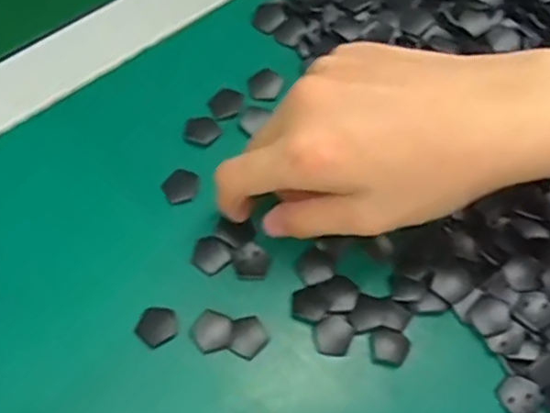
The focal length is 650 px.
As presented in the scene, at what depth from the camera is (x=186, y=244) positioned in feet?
1.06

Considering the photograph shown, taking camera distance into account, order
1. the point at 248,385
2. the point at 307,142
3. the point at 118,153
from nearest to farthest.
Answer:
the point at 307,142, the point at 248,385, the point at 118,153

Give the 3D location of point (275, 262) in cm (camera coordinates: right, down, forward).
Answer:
(0.0, 2.8, 32.4)

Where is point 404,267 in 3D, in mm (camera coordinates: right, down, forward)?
(64, 30, 323)

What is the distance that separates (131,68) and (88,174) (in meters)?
0.07

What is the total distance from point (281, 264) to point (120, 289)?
79 mm

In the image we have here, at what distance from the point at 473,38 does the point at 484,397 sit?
196mm

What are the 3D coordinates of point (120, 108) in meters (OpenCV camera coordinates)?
(-0.083, -0.053, 0.350)

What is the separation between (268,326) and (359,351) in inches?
1.74

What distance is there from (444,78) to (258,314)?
0.14 metres

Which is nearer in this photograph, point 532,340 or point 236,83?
point 532,340

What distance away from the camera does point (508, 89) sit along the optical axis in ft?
0.83

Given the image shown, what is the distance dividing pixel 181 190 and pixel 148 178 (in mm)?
19

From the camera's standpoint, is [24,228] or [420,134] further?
[24,228]

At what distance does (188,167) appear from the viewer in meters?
0.34

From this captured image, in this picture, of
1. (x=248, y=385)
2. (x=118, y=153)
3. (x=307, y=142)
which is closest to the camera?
(x=307, y=142)

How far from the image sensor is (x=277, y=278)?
320mm

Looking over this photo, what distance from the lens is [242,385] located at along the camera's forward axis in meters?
0.30

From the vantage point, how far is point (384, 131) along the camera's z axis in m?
0.25

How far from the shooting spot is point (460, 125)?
0.827 feet

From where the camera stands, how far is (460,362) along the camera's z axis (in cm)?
30.6

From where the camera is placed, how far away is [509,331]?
1.005ft
